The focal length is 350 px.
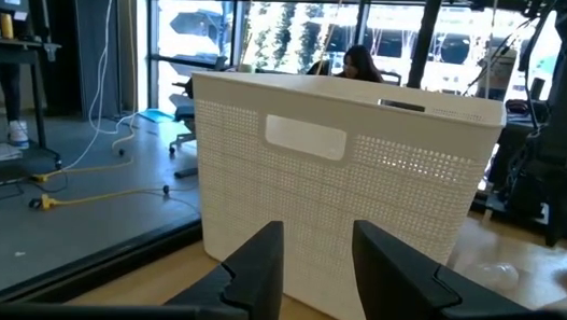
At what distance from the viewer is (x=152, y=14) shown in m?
4.56

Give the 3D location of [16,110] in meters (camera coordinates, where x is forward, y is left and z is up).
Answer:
(2.720, 2.106, 0.390)

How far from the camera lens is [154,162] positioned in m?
3.23

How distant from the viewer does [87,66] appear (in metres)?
4.08

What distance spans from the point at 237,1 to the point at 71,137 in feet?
7.49

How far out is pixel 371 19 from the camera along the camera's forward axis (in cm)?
320.3

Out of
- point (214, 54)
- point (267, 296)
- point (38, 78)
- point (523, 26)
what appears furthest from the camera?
point (214, 54)

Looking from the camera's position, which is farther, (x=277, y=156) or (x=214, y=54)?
(x=214, y=54)

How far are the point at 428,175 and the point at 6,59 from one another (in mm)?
3005

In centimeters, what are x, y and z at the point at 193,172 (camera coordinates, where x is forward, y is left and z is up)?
(310.2, 80.8, -11.7)

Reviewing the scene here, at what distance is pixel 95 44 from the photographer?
13.452 ft

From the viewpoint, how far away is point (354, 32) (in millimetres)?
3299

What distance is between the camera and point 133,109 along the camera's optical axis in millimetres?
4708

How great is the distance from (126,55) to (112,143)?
146.8 cm

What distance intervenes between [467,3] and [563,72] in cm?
58.1

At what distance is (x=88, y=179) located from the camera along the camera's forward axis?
269.5 centimetres

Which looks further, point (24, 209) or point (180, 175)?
point (180, 175)

